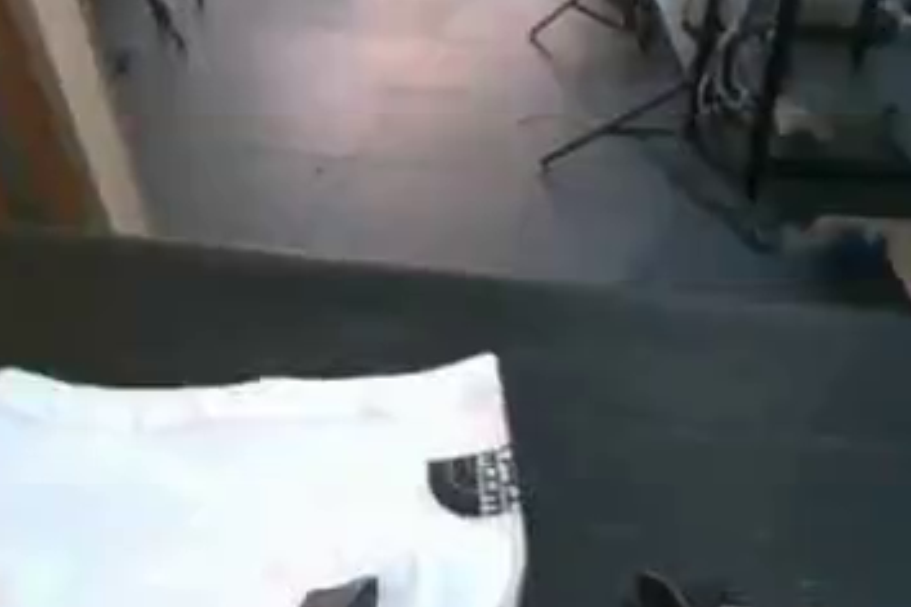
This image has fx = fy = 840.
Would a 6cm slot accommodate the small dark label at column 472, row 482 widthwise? yes
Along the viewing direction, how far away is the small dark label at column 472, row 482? Its depth is about 25.7cm.
